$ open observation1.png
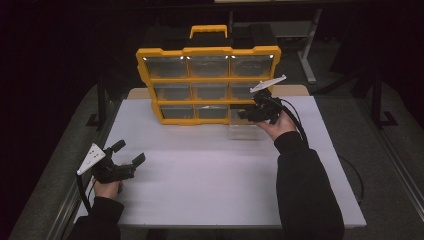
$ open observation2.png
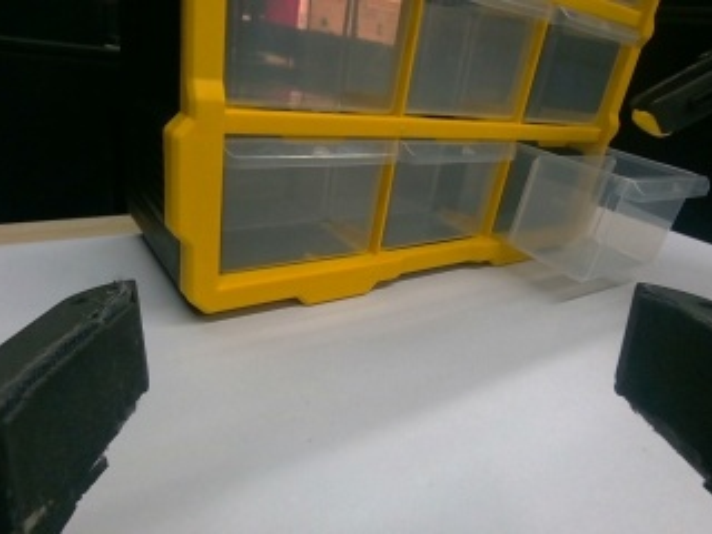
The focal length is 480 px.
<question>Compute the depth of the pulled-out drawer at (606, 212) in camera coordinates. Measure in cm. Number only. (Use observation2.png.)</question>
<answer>33.8</answer>
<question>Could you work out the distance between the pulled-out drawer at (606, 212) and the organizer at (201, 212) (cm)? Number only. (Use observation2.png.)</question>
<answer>26.9</answer>
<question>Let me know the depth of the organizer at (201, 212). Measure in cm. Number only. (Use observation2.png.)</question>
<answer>24.8</answer>
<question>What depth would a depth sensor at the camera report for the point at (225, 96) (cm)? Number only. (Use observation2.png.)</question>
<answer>24.2</answer>
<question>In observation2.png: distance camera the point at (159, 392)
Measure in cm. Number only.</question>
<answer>22.4</answer>
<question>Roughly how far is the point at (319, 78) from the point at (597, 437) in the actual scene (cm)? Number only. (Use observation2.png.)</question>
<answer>23.8</answer>
